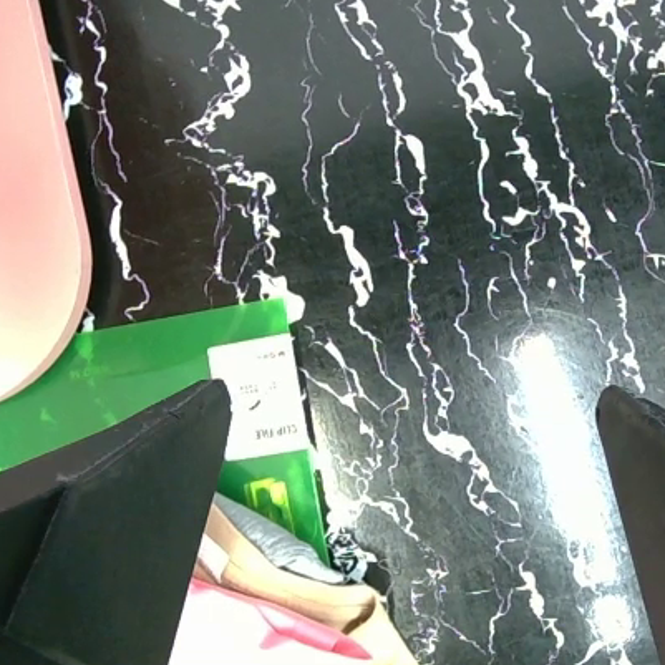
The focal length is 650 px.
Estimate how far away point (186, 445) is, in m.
0.12
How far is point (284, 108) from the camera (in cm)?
41.9
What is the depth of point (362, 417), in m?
0.41
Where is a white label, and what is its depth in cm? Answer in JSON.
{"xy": [259, 372], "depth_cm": 39.5}
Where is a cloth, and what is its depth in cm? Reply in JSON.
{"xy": [229, 561], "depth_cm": 34.5}
